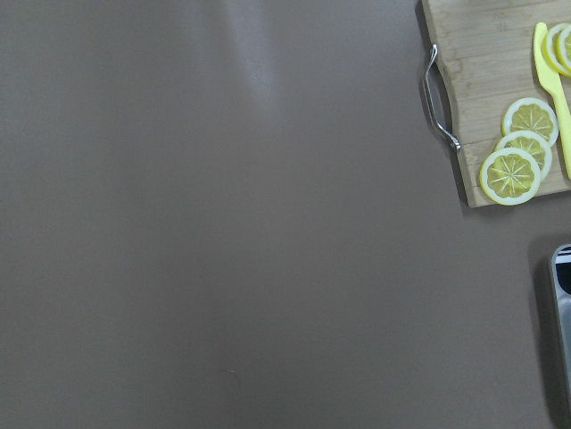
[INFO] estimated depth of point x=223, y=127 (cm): 43.9
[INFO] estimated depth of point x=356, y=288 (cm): 42.6
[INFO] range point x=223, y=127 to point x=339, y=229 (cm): 16.2
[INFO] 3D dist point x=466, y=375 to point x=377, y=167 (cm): 23.0
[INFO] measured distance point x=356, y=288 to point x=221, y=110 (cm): 23.4
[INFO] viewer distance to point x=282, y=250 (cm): 42.9
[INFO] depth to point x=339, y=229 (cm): 43.1
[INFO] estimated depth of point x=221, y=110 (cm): 44.1
